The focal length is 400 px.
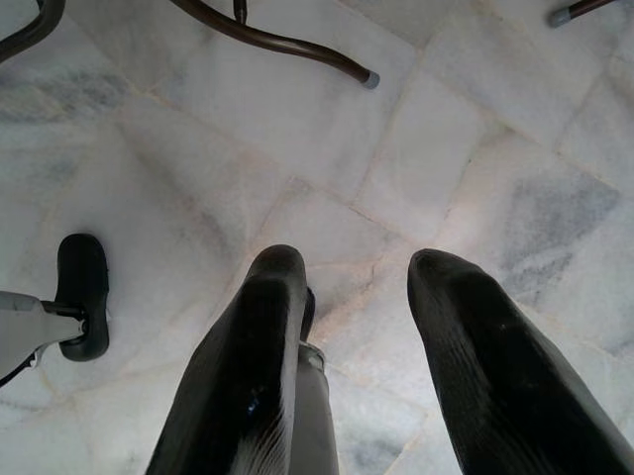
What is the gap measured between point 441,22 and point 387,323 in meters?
0.506

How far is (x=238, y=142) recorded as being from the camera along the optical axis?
64.8cm

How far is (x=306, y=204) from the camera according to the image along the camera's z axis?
0.648 meters

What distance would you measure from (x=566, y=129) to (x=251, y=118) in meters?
0.524

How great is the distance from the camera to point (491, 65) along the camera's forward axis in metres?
0.667

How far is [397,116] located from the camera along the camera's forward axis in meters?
0.657

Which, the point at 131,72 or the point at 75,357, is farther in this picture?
the point at 131,72

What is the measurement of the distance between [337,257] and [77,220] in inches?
16.43

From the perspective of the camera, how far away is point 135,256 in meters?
0.637

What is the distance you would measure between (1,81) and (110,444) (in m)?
0.601

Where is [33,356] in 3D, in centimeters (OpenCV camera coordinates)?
(-33.4, 14.5, 47.0)

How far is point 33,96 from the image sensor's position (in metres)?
0.639

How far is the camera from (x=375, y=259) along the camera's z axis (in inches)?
25.50

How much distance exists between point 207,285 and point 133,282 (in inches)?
4.63

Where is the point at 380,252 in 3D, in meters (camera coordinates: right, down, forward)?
(0.102, 0.031, 0.648)

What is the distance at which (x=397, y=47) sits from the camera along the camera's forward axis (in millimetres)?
662

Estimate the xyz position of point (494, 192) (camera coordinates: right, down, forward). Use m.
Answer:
(0.292, -0.068, 0.659)

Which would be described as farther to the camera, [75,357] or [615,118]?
[615,118]

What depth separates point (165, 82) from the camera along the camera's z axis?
2.123 feet

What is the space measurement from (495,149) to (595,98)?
0.643 feet
